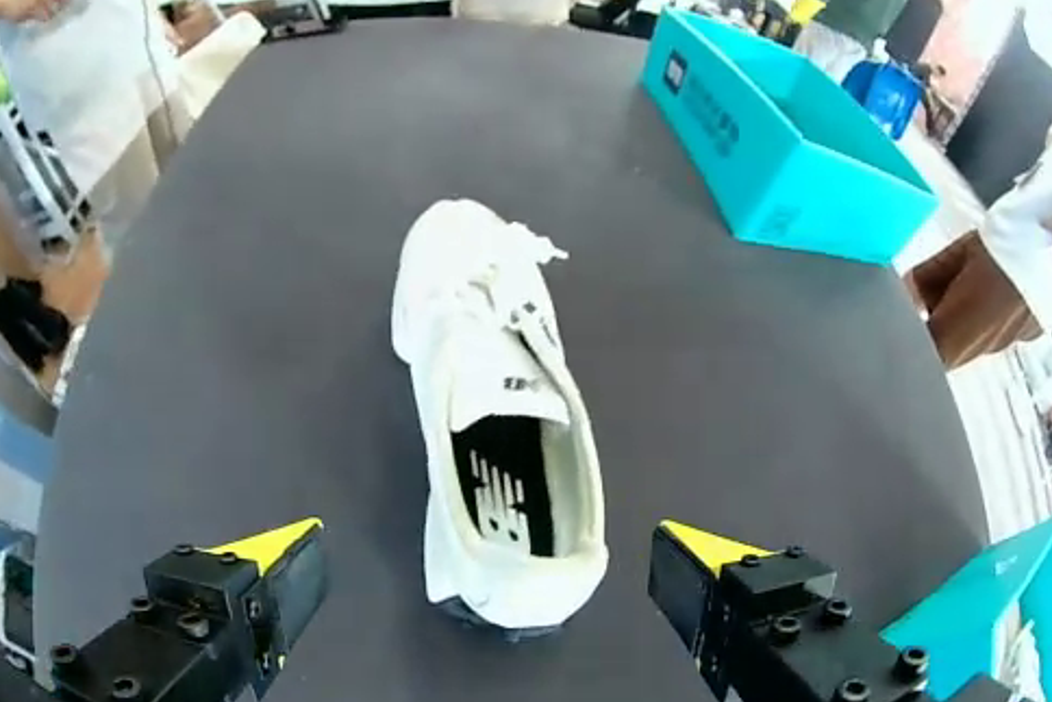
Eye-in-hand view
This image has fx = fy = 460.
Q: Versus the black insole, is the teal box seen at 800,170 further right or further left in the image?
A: Right
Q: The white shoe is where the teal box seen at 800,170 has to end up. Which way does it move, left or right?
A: Left
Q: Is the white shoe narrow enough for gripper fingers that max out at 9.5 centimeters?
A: Yes
